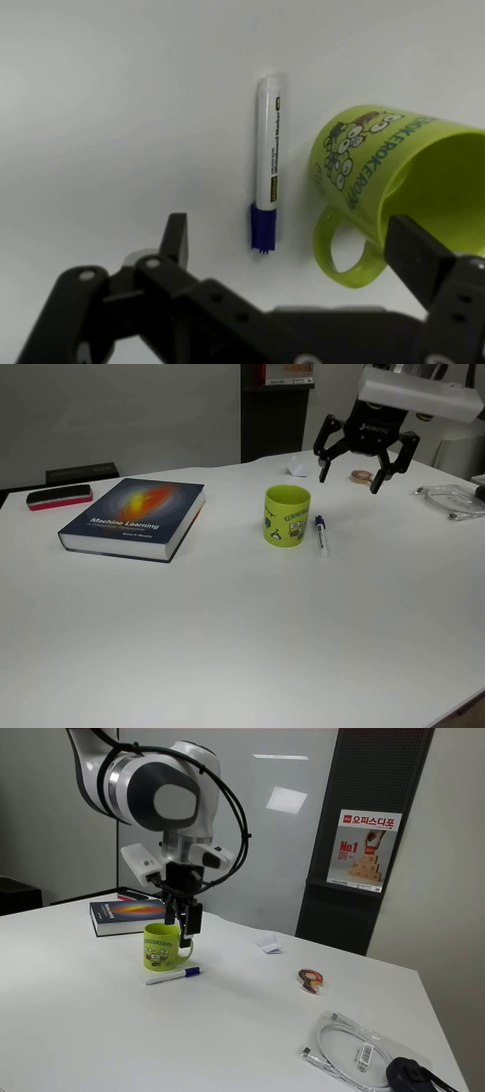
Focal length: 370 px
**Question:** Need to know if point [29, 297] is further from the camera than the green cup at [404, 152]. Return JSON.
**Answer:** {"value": true}

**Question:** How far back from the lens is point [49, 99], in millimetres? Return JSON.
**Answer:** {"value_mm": 235}

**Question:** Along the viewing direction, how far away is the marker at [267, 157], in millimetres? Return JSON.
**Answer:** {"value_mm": 266}

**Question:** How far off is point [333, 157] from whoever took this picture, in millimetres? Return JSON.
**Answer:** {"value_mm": 253}

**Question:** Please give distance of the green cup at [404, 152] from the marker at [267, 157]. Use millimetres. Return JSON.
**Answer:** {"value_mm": 94}

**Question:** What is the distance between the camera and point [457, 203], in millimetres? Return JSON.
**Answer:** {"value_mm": 250}

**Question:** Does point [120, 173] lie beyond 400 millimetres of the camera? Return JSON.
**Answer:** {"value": false}

